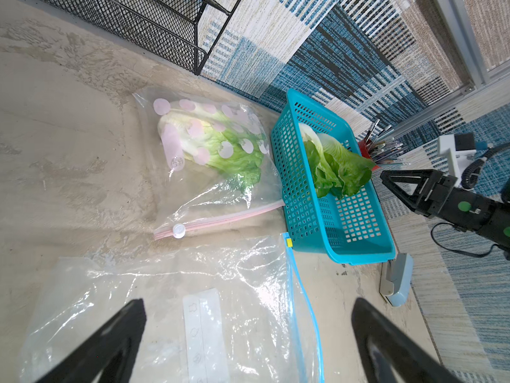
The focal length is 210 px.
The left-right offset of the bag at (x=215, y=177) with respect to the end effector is 5.2 cm left.
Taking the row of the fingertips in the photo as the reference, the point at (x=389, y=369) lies below it.
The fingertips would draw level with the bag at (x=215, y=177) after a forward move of 24.0 cm.
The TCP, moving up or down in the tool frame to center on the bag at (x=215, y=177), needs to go 5.2 cm down.
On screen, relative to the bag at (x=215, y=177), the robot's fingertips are lower.
